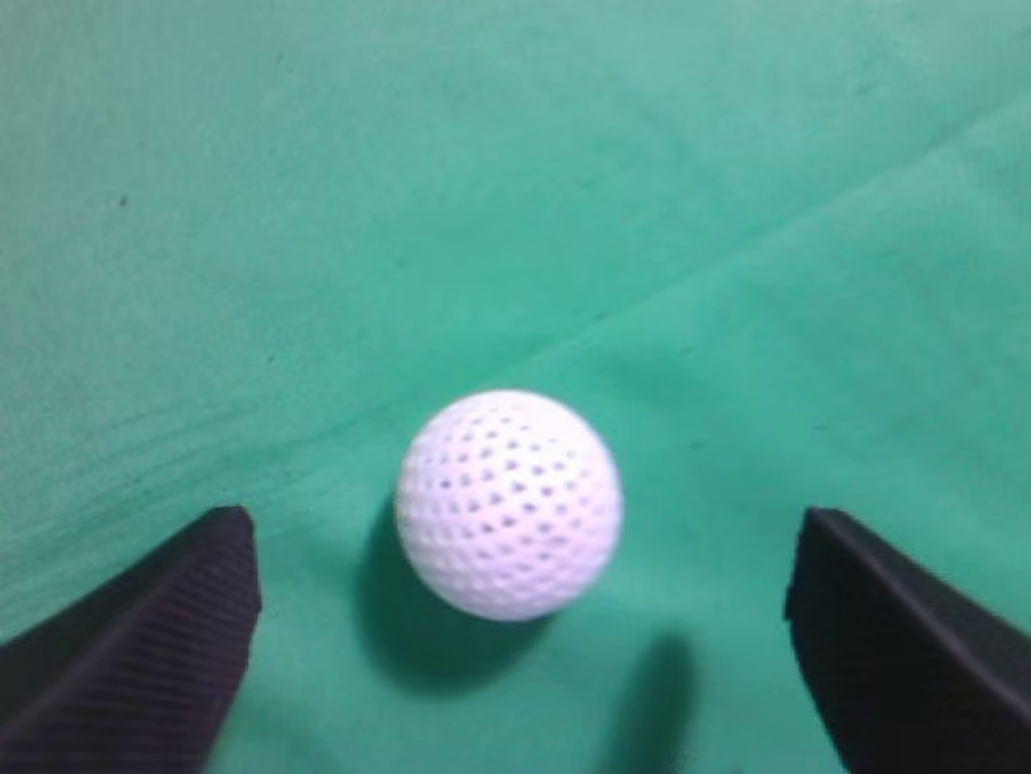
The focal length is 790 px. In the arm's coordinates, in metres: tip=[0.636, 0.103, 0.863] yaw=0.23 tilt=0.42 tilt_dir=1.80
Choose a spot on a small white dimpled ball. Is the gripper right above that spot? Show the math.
Small white dimpled ball: pixel (509, 492)
Going straight down, the gripper lands at: (529, 561)
Gap right in the image ≈ -0.004 m
Gap up in the image ≈ 0.010 m
Image right, in the arm's axes = (cos(yaw), sin(yaw)) = (cos(0.23), sin(0.23)) = (0.974, 0.228)
Image up, in the arm's axes = (-sin(yaw), cos(yaw)) = (-0.228, 0.974)
Move = gap right × image right + gap up × image up = -0.004 × (0.974, 0.228) + 0.010 × (-0.228, 0.974) = (-0.006, 0.009) m
Goal = tip + move = (0.636, 0.103) + (-0.006, 0.009) = (0.630, 0.112) m
Distance to move = √((-0.006)² + 0.009²) = 0.011 m
Lined up (within 0.02 m)? 0.011 < 0.02, so yes
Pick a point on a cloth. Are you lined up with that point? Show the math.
Cloth: pixel (728, 226)
Going straight down, the gripper lands at: (529, 561)
Gap right in the image ≈ 0.042 m
Gap up in the image ≈ 0.063 m
Image right, in the arm's axes = (cos(yaw), sin(yaw)) = (cos(0.23), sin(0.23)) = (0.974, 0.228)
Image up, in the arm's axes = (-sin(yaw), cos(yaw)) = (-0.228, 0.974)
Move = gap right × image right + gap up × image up = 0.042 × (0.974, 0.228) + 0.063 × (-0.228, 0.974) = (0.027, 0.071) m
Goal = tip + move = (0.636, 0.103) + (0.027, 0.071) = (0.663, 0.174) m
Distance to move = √(0.027² + 0.071²) = 0.076 m
Lined up (within 0.02 m)? 0.076 ≥ 0.02, so no
